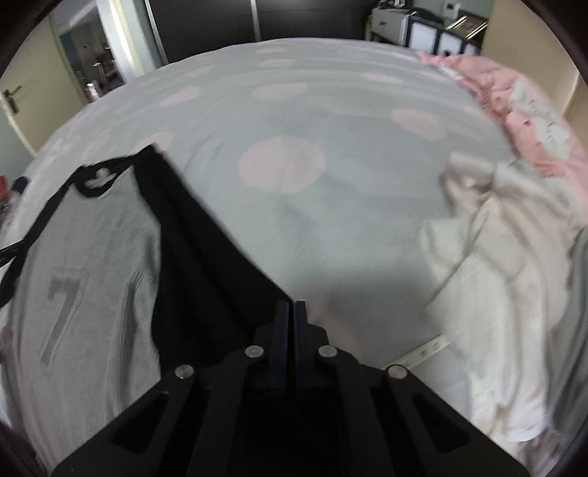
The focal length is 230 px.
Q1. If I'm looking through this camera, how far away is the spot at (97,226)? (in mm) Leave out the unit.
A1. 170

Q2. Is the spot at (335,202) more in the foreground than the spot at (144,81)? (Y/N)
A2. Y

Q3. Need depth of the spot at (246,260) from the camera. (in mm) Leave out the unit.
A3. 139

